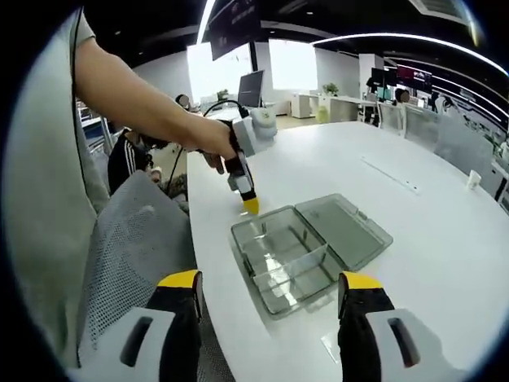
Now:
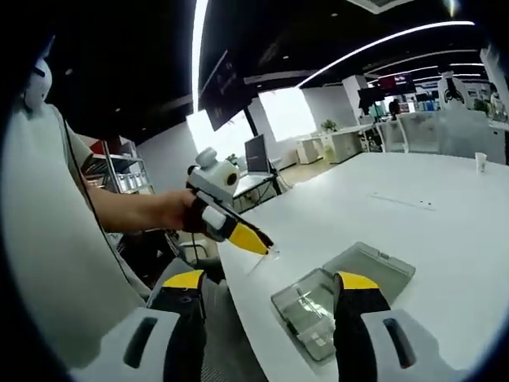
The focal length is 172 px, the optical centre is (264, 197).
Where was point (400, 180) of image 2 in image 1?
[390, 156]
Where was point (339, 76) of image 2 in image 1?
[357, 49]
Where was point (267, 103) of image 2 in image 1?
[275, 50]
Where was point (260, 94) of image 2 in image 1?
[270, 40]
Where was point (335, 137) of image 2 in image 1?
[333, 101]
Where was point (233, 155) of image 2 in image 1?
[225, 90]
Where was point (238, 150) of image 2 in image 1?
[232, 87]
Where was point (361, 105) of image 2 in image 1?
[369, 82]
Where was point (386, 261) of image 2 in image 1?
[363, 222]
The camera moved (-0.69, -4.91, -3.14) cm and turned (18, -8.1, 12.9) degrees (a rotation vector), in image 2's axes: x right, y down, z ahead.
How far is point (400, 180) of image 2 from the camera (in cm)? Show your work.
In image 1: (390, 156)
Lens distortion: too large to triangulate
Depth by eye ≈ 55.8 cm
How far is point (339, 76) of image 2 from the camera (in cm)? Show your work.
In image 1: (357, 49)
Lens distortion: too large to triangulate
Depth by eye ≈ 418.6 cm
